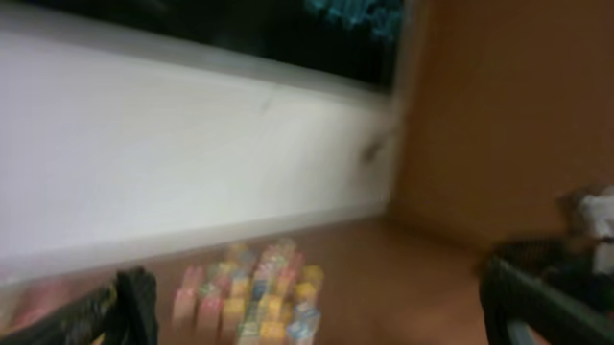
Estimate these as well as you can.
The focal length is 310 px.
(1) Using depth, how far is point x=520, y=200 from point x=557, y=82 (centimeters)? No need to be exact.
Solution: 32 cm
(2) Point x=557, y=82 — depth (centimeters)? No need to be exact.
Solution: 79 cm
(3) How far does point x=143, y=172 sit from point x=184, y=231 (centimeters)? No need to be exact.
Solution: 16 cm
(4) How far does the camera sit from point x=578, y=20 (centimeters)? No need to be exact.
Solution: 75 cm
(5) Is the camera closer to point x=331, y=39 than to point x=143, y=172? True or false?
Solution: false
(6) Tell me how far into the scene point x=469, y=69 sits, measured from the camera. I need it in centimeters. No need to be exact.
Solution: 94 cm
